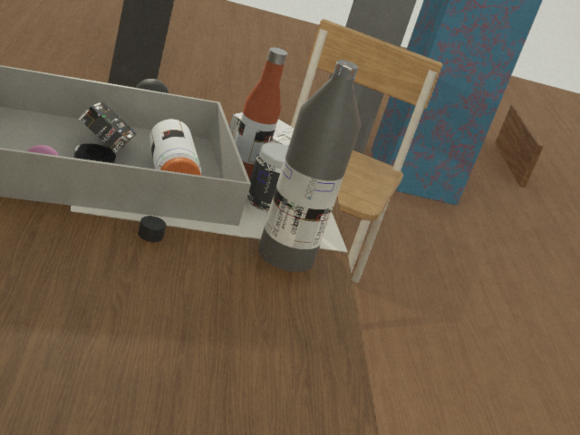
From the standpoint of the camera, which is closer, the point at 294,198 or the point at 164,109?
the point at 294,198

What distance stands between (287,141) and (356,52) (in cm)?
144.2

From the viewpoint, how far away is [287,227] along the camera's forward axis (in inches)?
50.54

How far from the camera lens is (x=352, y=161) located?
9.774ft

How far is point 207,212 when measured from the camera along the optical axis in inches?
53.77

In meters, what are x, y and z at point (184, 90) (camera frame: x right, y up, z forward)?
(-0.512, 0.618, 4.355)

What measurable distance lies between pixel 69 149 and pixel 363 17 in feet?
7.241

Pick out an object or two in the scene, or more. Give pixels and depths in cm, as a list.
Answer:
- cylinder (151,228): 127.3 cm
- bottle (312,173): 124.0 cm

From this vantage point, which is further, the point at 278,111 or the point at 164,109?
the point at 164,109

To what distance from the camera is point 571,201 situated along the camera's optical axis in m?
4.485

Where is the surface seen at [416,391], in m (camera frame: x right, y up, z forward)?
(0.389, -0.534, 2.763)

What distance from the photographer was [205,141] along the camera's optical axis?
161.6 centimetres

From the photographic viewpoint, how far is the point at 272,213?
130.0 cm

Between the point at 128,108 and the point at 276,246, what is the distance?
0.439 metres

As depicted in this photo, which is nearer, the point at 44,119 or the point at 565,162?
the point at 44,119

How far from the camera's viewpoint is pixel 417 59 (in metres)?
2.862

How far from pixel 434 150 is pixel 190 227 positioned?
2705mm

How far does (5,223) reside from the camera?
4.016 feet
